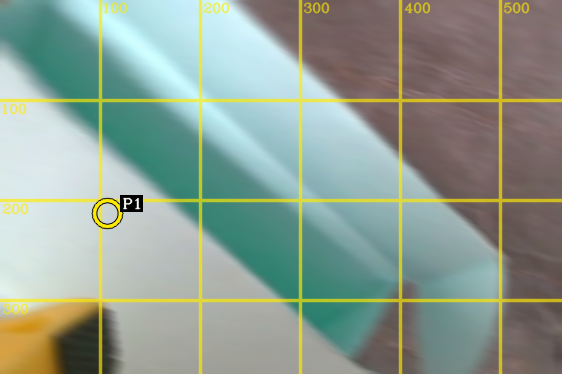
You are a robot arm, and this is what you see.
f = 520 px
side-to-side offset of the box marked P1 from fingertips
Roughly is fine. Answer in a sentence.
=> Seen from the wrist camera, the box marked P1 is offset from the fingertips by 53 mm to the left.
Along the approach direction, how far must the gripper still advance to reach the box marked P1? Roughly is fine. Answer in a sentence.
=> The forward offset of the box marked P1 from the gripper's fingertips along the gripper's axis is 30 mm.
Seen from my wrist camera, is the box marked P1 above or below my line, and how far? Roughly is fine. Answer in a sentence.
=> For the arm to point straight at the box marked P1, its up/down shift in the gripper's own frame is 3 mm up.
